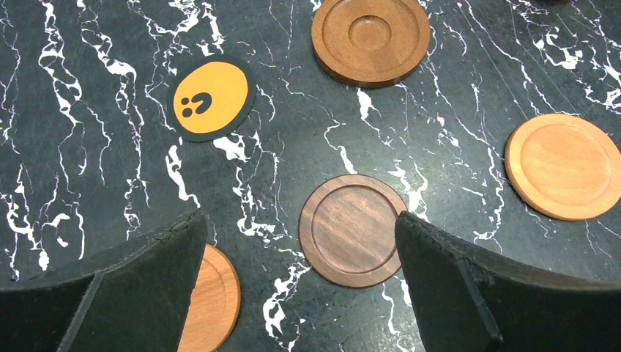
The brown rimmed coaster located at (370,37) has a depth from the camera of 0.296 m.
The direct distance between the dark wooden coaster located at (351,229) and the brown rimmed coaster located at (370,37) works out to 0.180 m.
Along the camera's viewing axis, the yellow face coaster located at (212,99) is 0.291 m out.
The camera is separated from the light orange coaster located at (216,300) by 0.240 m.
Relative to the camera, the dark wooden coaster located at (351,229) sits at a depth of 0.250 m.
The camera sees pixel (305,313) at a depth of 0.241 m.
The distance from the camera to pixel (284,208) is 0.263 m.
